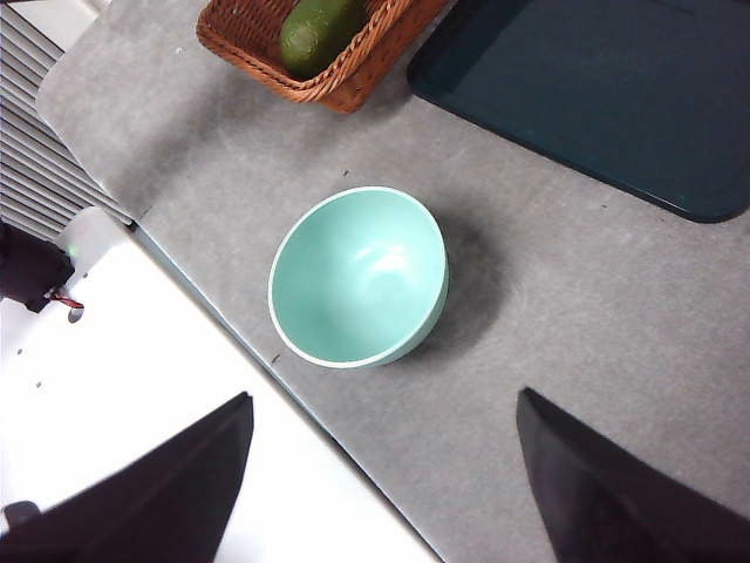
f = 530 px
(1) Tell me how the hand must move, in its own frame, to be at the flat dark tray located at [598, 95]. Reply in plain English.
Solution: Approximately 145mm right, 58mm up and 278mm forward.
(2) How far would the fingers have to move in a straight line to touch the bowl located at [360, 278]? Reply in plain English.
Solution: roughly 262mm
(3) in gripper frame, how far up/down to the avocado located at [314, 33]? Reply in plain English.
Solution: Go 102mm up.
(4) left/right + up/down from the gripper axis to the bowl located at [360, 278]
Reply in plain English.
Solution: The gripper should go 18mm left and 66mm down.
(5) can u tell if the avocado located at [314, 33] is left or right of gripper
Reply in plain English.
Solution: The avocado located at [314, 33]? left.
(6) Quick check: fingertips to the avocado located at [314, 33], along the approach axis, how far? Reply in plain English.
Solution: Close to 352mm.
